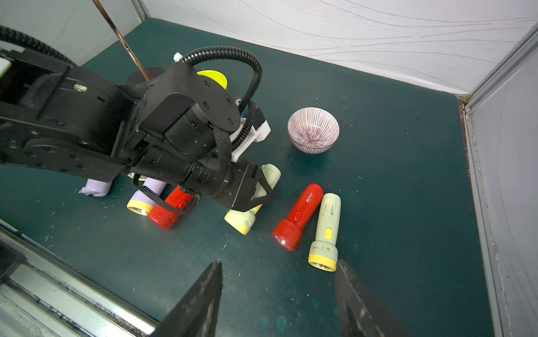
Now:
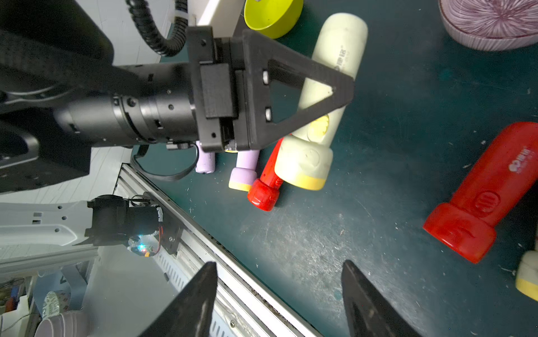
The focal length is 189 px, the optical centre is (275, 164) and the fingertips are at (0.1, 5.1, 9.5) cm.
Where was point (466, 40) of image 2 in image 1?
[297, 146]
